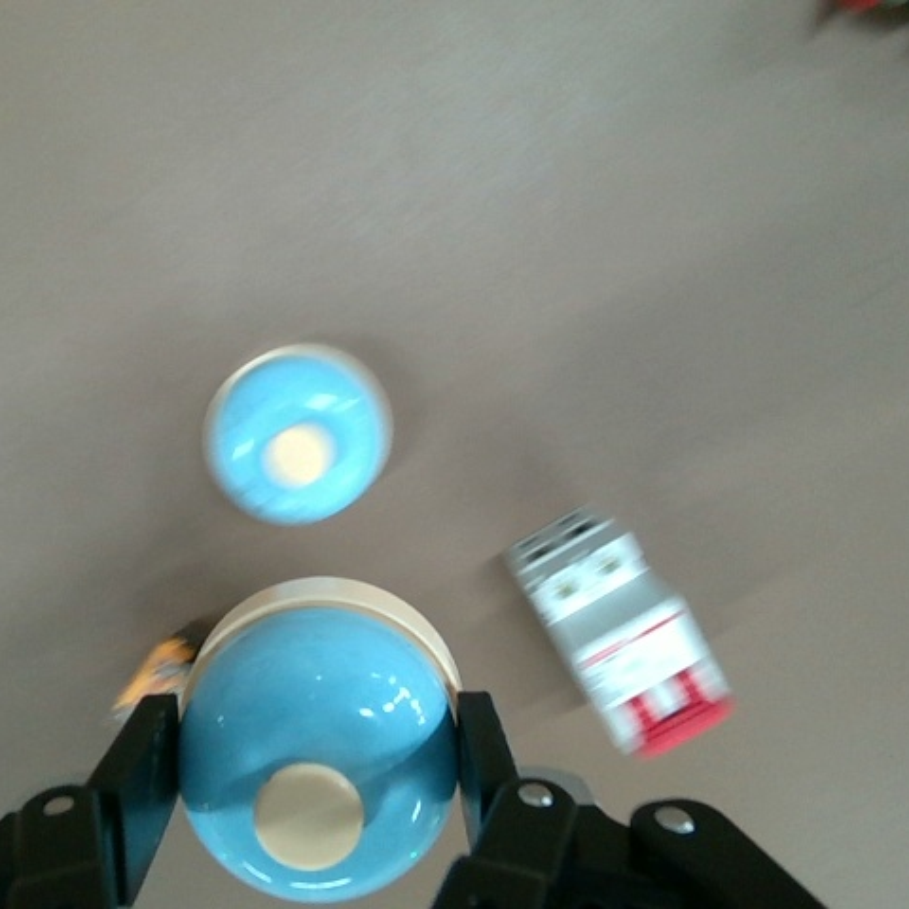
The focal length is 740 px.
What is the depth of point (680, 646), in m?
0.238
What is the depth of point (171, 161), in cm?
25.3
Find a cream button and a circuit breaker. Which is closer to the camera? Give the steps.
Cream button: at (309, 819), depth ≈ 12.7 cm
Circuit breaker: at (623, 633), depth ≈ 23.8 cm
Comparison: 12.7 < 23.8
Closer: cream button
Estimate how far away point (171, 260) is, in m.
0.260
